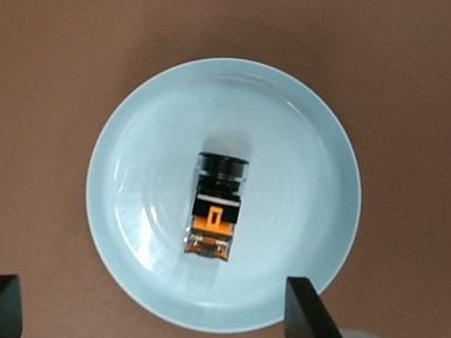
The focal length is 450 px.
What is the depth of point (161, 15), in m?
0.327
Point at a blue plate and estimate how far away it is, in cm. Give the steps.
Position in the image: (241, 109)
Edge pixels: (87, 195), (359, 195)
Size in the image = 359 - 87 = 272 px
True size: about 18.6 cm
Distance = focal length * true size / size in the image = 450 * 18.6 / 272 = 30.8 cm
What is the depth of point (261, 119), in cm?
31.5
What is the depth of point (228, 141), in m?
0.317
